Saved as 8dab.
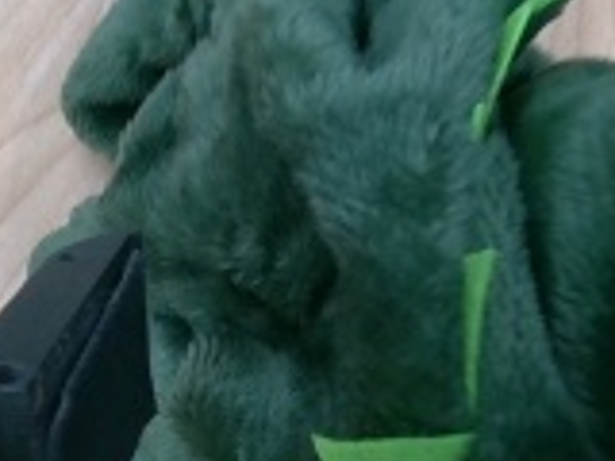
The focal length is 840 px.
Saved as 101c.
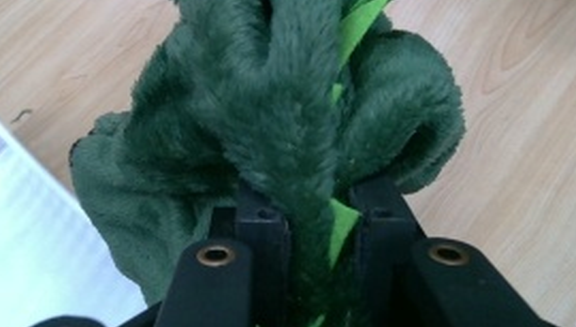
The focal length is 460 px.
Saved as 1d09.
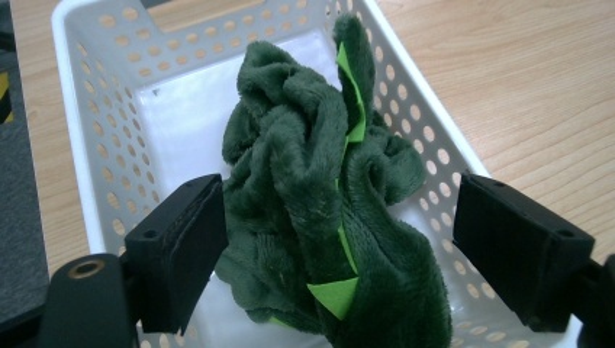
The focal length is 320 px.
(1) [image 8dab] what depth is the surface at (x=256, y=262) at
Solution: It's 100 mm away.
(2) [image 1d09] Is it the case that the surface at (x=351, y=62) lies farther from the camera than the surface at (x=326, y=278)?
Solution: Yes
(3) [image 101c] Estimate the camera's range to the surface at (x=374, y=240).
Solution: I'd say 80 mm.
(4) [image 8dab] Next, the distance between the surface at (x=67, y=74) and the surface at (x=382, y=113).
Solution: Roughly 133 mm.
